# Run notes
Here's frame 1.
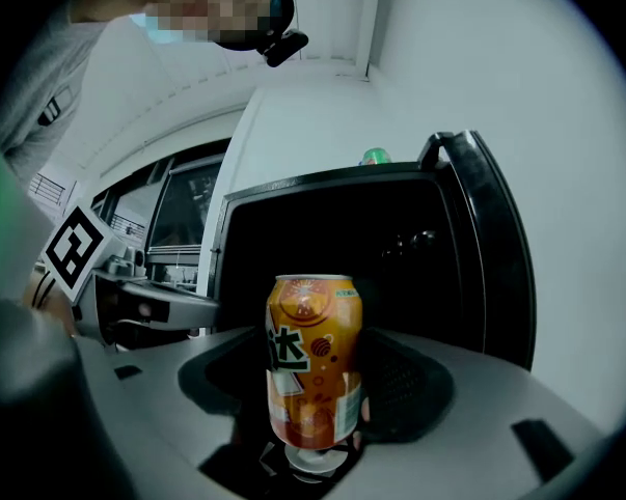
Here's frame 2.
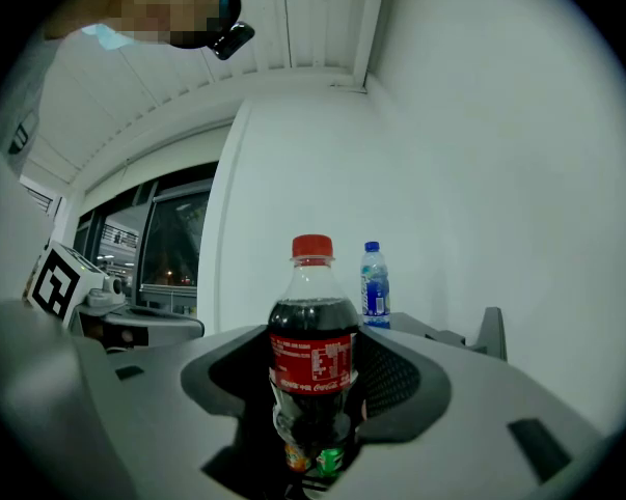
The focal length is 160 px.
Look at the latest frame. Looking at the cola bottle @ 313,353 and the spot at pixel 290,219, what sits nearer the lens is the cola bottle @ 313,353.
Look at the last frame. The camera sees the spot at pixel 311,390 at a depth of 69 millimetres.
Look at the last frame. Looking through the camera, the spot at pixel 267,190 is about 706 millimetres away.
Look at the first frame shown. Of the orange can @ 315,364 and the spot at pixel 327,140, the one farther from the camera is the spot at pixel 327,140.
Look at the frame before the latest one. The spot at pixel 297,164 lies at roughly 716 millimetres from the camera.
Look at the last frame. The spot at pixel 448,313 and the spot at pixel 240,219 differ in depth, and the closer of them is the spot at pixel 448,313.
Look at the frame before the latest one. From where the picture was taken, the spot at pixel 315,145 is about 743 millimetres away.
